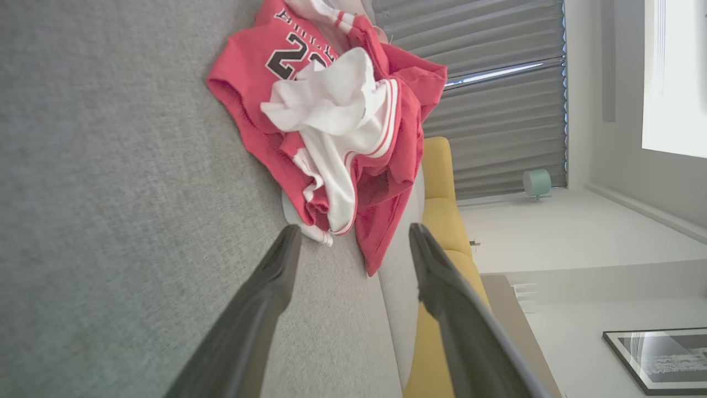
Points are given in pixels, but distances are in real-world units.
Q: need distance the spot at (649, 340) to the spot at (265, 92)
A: 7.3ft
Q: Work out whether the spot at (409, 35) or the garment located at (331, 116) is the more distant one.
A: the spot at (409, 35)
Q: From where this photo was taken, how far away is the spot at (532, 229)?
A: 8.0ft
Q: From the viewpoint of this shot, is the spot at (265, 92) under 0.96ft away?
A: yes
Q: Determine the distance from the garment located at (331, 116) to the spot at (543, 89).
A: 12.7ft
